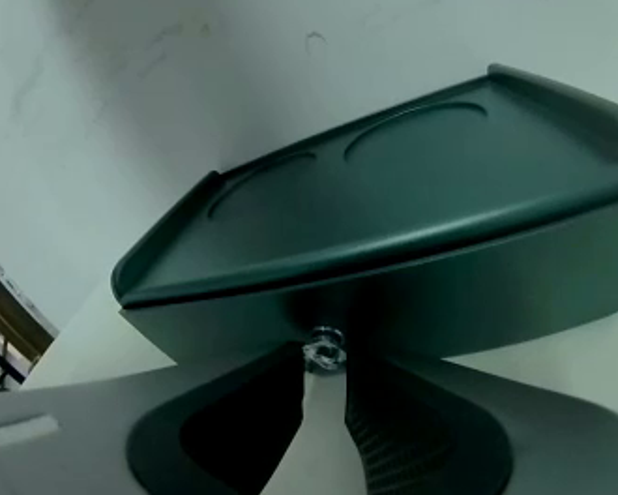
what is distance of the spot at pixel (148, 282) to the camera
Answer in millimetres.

approximately 150 millimetres

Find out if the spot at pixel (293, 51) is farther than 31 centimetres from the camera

no

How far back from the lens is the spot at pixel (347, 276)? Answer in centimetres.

approximately 11.0 centimetres

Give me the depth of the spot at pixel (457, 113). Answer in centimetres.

approximately 13.5 centimetres

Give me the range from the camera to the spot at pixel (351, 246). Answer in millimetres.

approximately 109 millimetres

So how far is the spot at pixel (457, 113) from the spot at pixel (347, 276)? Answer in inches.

approximately 4.4 inches

